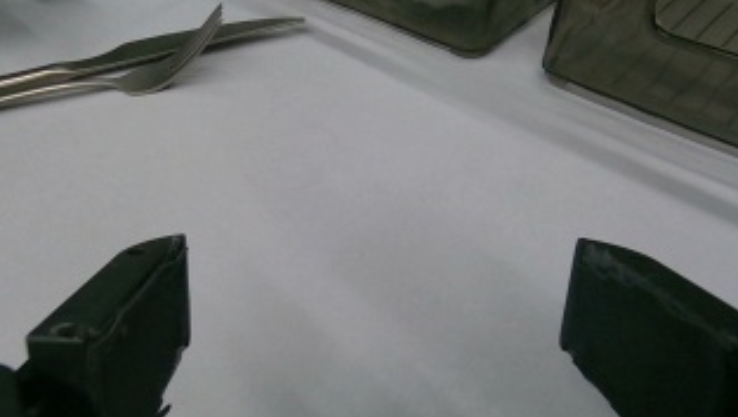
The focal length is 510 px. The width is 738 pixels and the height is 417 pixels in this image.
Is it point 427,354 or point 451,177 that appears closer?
point 427,354

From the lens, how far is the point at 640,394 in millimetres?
80

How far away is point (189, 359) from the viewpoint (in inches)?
5.60

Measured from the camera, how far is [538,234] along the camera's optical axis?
16.6 centimetres

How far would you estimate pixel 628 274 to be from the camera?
0.083 m

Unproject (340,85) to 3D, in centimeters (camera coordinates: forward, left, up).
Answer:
(22.8, 1.3, 5.4)

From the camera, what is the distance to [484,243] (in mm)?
165

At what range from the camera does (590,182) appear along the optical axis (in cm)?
18.0

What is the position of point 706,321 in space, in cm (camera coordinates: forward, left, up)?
(7.0, -4.4, -1.5)

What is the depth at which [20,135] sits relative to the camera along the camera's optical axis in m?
0.221

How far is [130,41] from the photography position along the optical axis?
0.270 meters

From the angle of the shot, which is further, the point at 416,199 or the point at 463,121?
the point at 463,121

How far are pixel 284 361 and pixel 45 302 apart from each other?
0.085 metres

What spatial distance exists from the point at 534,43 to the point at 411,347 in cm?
16.1

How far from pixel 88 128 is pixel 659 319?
22.7 centimetres

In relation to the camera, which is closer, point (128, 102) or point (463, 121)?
point (463, 121)

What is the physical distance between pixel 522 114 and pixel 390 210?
0.071 m

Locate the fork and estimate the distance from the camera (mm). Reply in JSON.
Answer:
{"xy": [145, 74], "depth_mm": 241}
